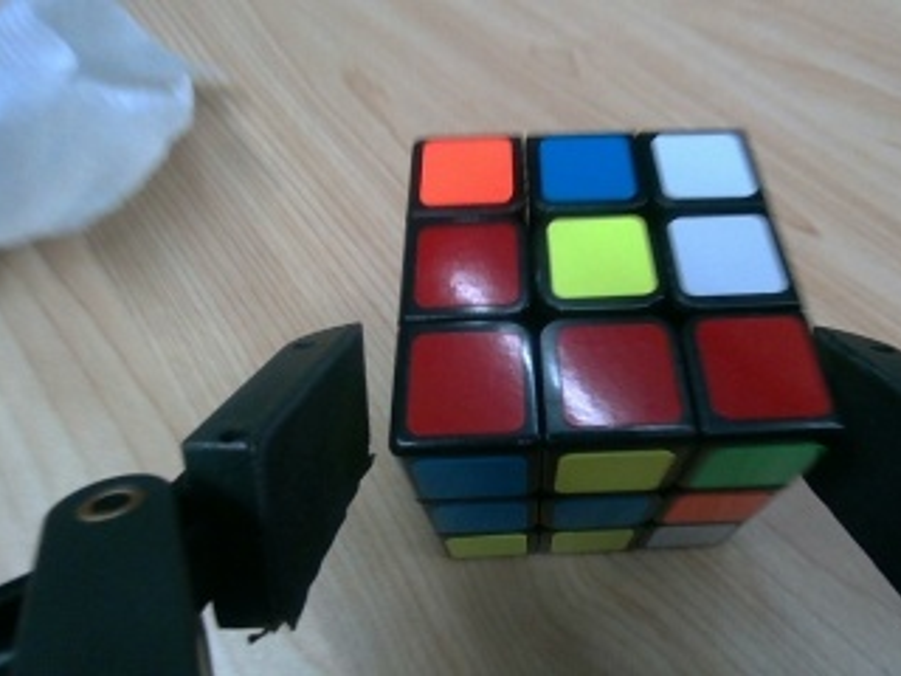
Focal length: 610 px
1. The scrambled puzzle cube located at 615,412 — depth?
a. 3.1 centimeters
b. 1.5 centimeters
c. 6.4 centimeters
c.
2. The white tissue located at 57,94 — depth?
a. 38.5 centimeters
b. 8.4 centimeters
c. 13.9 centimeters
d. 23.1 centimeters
c.
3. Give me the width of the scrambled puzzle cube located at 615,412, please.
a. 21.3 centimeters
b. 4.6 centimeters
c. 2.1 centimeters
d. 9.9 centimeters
b.
